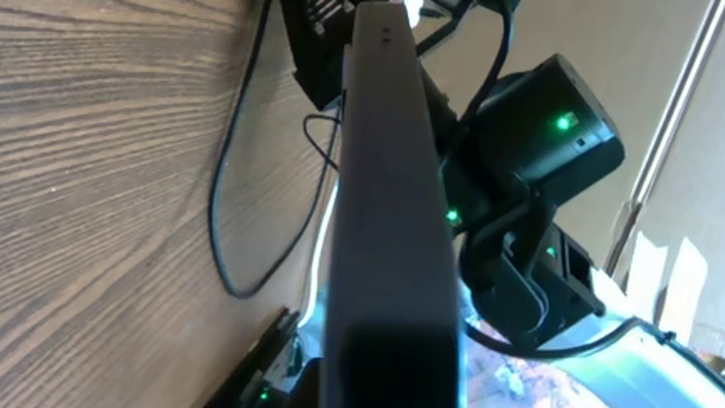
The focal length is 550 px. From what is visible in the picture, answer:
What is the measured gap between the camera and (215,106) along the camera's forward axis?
32.3cm

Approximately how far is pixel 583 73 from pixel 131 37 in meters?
0.790

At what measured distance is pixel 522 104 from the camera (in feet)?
1.002

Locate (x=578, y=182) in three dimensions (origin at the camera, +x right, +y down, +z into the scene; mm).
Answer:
(123, -13, 313)

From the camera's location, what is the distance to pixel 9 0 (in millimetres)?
167

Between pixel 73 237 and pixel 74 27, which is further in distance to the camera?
pixel 73 237

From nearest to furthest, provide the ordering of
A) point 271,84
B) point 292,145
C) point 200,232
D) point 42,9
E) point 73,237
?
1. point 42,9
2. point 73,237
3. point 200,232
4. point 271,84
5. point 292,145

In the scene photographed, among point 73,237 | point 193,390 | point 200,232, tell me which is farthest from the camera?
point 193,390

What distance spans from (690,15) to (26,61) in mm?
897

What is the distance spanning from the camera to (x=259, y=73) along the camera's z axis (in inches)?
14.48

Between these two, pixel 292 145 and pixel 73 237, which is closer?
pixel 73 237

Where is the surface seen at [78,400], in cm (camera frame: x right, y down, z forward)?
(-14.3, 9.9, 27.0)

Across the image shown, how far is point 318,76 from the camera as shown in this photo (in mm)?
306

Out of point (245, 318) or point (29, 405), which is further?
point (245, 318)

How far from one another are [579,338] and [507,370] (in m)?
0.709

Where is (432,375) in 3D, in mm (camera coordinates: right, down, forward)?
(7, 17, 54)

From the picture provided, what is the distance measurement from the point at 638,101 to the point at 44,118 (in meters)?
0.869

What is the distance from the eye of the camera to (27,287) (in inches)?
8.37

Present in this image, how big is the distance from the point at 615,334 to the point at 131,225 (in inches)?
11.36

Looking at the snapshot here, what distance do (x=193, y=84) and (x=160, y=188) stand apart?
0.059 m

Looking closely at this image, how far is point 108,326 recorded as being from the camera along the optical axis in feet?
0.912

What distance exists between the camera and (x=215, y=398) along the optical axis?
0.472 meters

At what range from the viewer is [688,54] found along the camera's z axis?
2.692ft
